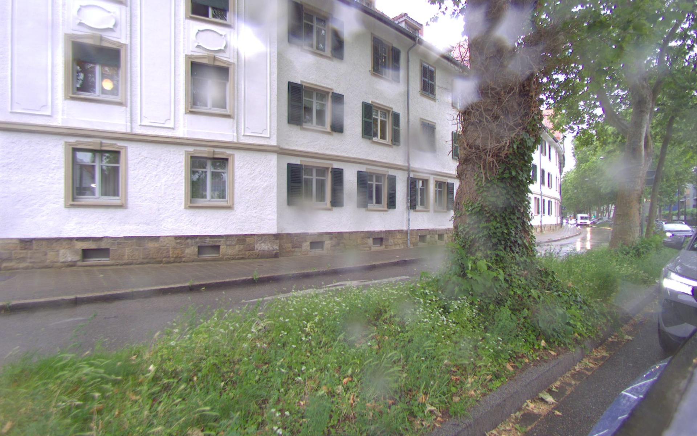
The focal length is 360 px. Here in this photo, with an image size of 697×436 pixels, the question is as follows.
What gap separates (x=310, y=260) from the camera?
12.0 m

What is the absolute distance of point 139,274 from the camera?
9327mm

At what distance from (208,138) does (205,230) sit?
2874mm

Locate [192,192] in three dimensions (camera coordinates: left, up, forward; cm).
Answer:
(508, 70, 1208)

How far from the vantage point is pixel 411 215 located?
59.0 ft

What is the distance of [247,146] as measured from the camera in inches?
486

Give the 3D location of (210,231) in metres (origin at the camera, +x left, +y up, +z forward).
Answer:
(4.41, -0.55, 11.91)

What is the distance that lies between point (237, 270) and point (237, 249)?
222cm

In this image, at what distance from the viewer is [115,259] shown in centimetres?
1075

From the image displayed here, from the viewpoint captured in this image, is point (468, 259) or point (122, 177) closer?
point (468, 259)

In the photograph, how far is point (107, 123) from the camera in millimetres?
10689

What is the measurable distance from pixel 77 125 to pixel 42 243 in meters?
3.33

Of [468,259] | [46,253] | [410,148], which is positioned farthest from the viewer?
[410,148]

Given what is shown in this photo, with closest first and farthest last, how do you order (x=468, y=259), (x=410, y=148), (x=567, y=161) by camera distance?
(x=468, y=259) → (x=410, y=148) → (x=567, y=161)

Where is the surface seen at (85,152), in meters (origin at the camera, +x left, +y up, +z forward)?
(7.91, 1.80, 11.02)

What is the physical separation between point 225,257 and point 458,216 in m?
9.02

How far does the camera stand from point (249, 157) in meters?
12.4

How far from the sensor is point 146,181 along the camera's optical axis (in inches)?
440

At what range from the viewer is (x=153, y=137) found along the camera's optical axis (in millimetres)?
11141

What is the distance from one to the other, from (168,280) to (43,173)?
209 inches

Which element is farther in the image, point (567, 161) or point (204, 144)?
point (567, 161)

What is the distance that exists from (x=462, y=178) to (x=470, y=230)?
76 cm

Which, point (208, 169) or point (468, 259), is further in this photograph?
point (208, 169)
